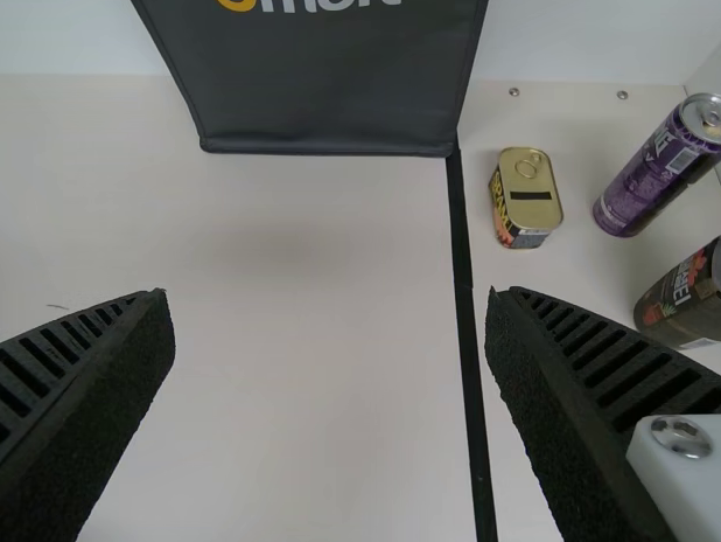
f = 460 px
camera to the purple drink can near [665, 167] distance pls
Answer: 15.7 inches
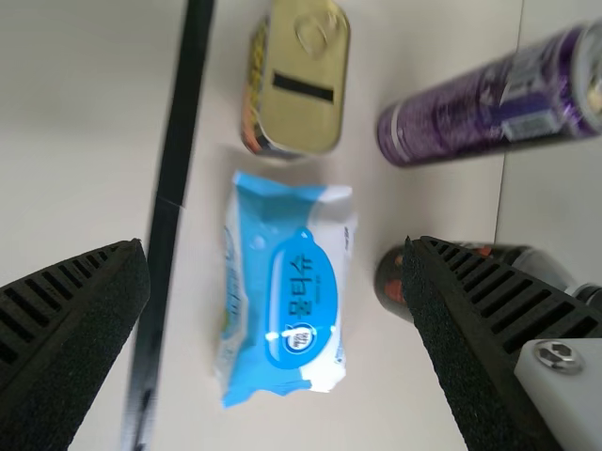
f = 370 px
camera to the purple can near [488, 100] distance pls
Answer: 8.2 inches
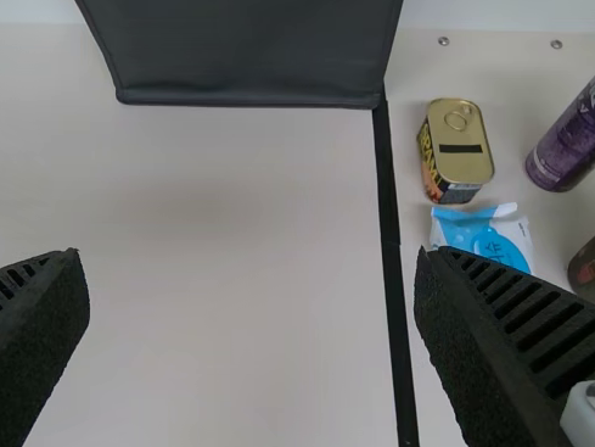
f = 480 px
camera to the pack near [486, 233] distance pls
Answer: 16.8 inches
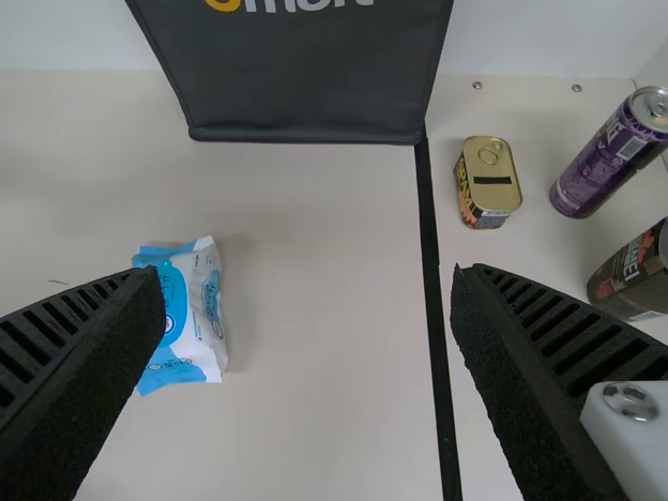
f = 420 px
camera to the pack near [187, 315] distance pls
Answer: 15.2 inches
